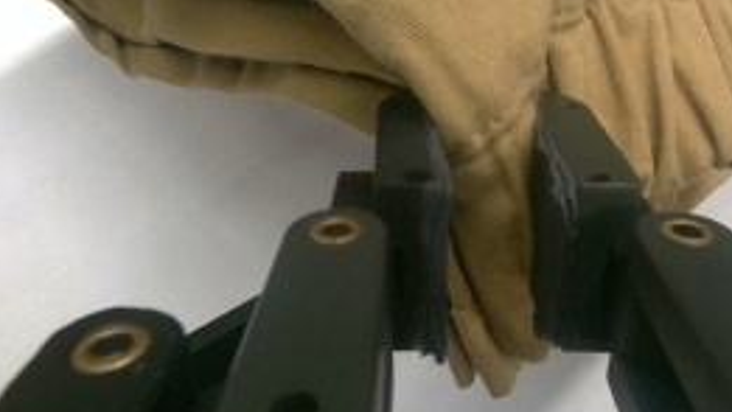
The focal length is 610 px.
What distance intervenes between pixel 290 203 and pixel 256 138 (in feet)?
0.094

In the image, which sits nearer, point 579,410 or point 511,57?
point 511,57

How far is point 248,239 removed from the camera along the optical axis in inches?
8.48

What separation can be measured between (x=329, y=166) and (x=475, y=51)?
0.133 m

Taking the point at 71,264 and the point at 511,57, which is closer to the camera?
the point at 511,57

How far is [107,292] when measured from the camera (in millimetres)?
205

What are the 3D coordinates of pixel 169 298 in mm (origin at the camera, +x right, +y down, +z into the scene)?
(-63, 30, 206)

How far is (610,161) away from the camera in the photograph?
8.4 centimetres

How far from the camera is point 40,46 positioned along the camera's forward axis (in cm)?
23.7

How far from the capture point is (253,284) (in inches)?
8.25

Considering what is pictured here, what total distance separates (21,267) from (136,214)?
0.037 metres

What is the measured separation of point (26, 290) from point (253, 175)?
0.079 m

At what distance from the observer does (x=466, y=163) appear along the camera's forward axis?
102 millimetres

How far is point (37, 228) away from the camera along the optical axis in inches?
8.34

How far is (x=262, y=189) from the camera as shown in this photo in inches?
8.75

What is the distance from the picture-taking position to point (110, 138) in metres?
0.225

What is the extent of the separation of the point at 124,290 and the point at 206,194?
4.0 cm

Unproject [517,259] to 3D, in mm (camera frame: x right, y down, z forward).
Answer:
(25, 9, 100)

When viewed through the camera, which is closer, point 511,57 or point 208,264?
point 511,57

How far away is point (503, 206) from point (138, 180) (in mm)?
157

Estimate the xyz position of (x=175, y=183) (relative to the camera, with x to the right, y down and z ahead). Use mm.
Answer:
(-65, -8, 221)
